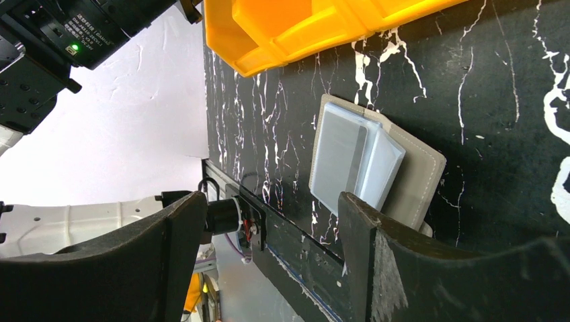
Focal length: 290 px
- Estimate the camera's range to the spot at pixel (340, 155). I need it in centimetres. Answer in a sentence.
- The range from the camera to the spot at pixel (340, 155) is 25.1 centimetres.
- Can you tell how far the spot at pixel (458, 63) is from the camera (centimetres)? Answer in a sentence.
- The spot at pixel (458, 63) lies at roughly 16.8 centimetres from the camera.
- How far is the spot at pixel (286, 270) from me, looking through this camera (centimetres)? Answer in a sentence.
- From where the picture was taken, the spot at pixel (286, 270) is about 40.2 centimetres away.
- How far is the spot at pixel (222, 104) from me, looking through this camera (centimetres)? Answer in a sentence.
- Looking through the camera, the spot at pixel (222, 104) is about 60.5 centimetres away.
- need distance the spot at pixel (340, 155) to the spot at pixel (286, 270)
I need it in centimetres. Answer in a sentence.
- The direct distance between the spot at pixel (340, 155) and the spot at pixel (286, 270) works out to 22.1 centimetres.
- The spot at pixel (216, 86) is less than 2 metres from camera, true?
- Yes
